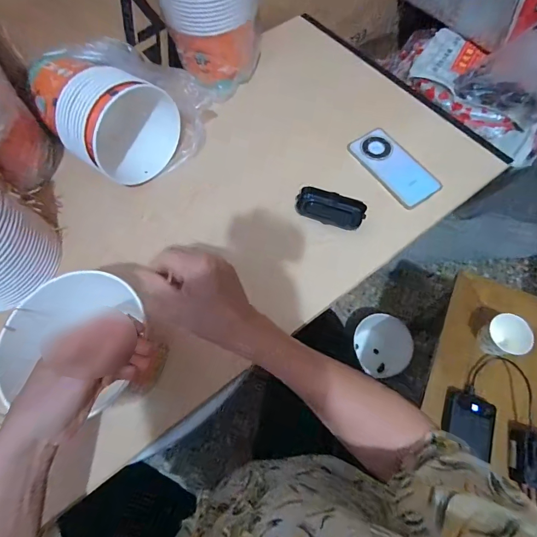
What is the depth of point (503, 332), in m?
0.615
